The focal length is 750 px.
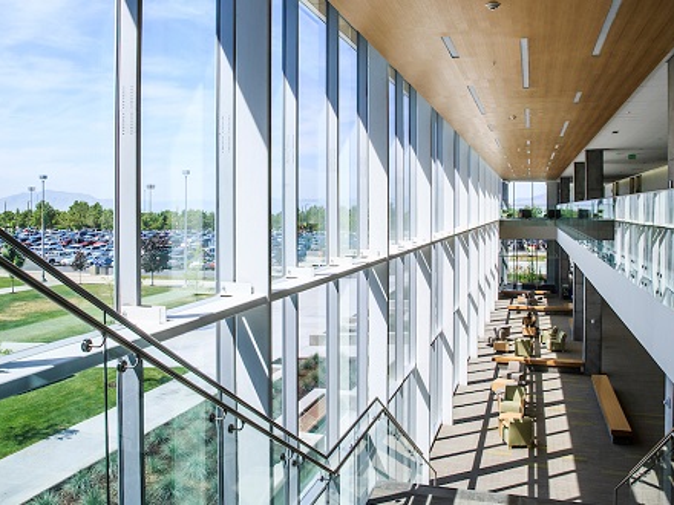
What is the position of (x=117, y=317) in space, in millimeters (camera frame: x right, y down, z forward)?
(-802, 238, 2709)

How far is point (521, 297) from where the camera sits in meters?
38.4

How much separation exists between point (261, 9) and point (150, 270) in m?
2.33

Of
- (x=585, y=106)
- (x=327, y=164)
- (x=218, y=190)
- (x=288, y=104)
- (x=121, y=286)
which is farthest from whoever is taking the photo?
(x=585, y=106)

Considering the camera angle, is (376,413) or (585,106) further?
(585,106)

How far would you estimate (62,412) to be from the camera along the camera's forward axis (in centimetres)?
298

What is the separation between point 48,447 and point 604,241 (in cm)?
1203

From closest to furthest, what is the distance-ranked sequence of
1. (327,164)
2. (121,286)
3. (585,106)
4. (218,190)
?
1. (121,286)
2. (218,190)
3. (327,164)
4. (585,106)

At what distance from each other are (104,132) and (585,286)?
23234 millimetres

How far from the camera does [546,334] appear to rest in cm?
2840

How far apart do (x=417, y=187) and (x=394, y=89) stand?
2757mm

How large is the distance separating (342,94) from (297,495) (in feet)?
18.8

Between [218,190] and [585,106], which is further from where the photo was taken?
[585,106]

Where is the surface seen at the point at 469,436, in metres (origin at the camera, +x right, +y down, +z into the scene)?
(2.92, 4.07, 16.54)

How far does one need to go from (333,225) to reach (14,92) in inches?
224

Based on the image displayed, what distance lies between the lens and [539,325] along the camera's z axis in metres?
32.7

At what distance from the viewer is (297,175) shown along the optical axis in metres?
7.81

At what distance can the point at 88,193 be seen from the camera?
4.32 m

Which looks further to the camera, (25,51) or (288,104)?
(288,104)

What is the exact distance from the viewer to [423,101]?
15357mm

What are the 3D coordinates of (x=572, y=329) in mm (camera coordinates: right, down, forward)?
(9328, 3071, 29875)

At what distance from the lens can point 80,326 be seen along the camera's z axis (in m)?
3.33

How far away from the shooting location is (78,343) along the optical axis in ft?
10.6
